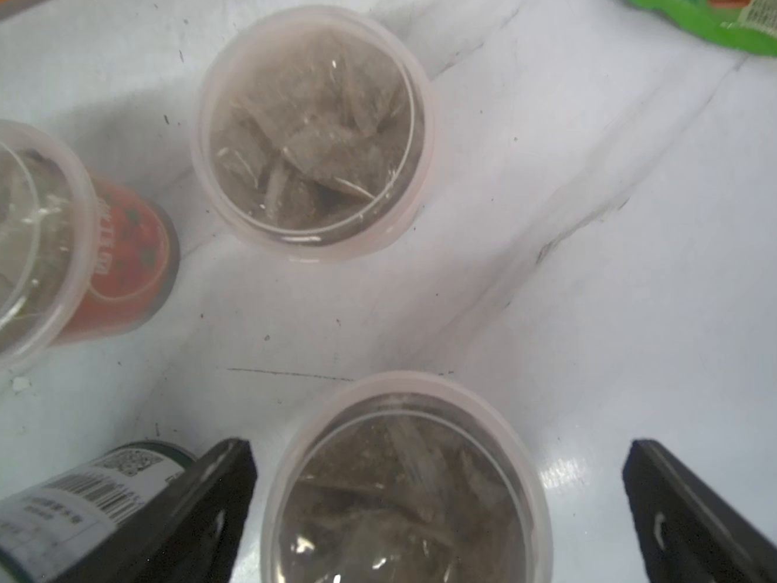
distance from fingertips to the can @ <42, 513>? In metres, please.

0.120

